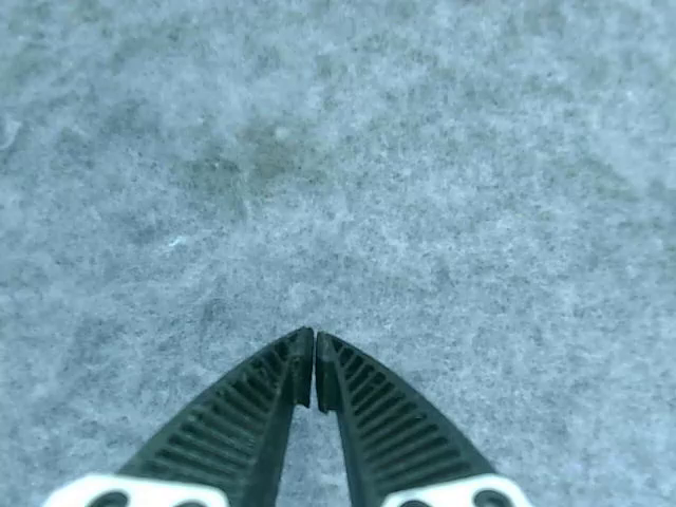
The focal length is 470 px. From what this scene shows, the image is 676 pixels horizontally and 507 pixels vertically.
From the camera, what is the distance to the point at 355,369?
0.367 feet

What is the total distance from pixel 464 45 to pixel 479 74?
10mm

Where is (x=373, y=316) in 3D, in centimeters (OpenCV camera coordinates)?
(0.7, 1.8, 13.7)

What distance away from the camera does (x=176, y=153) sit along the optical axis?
0.491 feet

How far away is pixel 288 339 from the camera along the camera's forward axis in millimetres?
119

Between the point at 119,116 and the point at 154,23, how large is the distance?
0.03 m

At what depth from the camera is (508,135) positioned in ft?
0.47

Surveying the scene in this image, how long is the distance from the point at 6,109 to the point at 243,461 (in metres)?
0.15

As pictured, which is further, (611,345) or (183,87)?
(183,87)

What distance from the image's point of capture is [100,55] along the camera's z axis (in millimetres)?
157

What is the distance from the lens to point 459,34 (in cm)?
14.8

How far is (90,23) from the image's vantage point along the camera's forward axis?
0.16 m

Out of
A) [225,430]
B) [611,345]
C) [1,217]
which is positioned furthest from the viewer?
[1,217]

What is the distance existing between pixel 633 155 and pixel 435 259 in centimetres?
6.4

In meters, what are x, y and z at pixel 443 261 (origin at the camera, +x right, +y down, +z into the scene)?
(0.027, 0.002, 0.138)

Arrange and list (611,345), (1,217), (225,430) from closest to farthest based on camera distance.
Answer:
(225,430) < (611,345) < (1,217)

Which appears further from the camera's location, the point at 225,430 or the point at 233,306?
the point at 233,306

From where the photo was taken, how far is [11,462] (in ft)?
0.46

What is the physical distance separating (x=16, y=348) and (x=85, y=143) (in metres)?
0.07

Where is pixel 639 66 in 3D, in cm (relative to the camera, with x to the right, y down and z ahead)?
(8.6, -5.6, 14.2)

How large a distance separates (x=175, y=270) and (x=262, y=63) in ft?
0.23

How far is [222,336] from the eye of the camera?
0.14 m

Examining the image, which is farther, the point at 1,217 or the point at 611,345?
the point at 1,217
